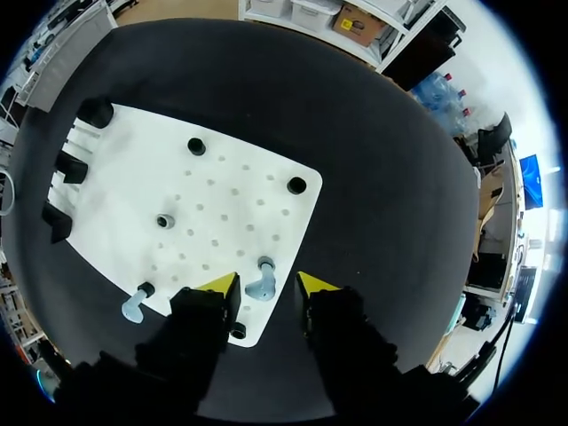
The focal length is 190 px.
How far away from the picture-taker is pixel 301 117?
0.153m

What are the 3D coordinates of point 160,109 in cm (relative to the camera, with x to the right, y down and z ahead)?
(-10.7, -9.3, 13.7)

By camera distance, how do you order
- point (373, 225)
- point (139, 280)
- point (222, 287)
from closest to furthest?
point (222, 287) → point (139, 280) → point (373, 225)

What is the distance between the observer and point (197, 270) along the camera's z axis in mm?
126

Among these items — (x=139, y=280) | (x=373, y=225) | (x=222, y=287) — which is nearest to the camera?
(x=222, y=287)

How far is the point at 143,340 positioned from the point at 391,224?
0.899 ft

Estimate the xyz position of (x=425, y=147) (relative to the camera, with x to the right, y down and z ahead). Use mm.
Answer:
(197, -77, 174)

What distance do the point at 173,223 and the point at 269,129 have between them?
4.21 inches

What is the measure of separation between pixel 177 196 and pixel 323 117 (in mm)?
143

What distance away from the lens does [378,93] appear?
6.66 inches

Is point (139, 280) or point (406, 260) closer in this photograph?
point (139, 280)

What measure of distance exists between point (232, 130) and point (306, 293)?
0.434 feet

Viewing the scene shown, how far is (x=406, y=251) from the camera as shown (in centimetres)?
15.8

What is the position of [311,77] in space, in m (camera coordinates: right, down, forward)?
(0.039, -0.134, 0.158)

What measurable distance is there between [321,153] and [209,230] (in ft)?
0.358

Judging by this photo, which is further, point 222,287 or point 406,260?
point 406,260

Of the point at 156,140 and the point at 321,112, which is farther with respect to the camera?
the point at 321,112

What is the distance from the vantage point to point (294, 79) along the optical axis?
0.156 metres

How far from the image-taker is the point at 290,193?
0.140 m

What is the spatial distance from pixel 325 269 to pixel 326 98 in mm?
160

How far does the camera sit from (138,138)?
12.6 centimetres

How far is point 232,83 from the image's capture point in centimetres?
14.8

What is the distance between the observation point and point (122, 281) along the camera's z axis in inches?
4.54
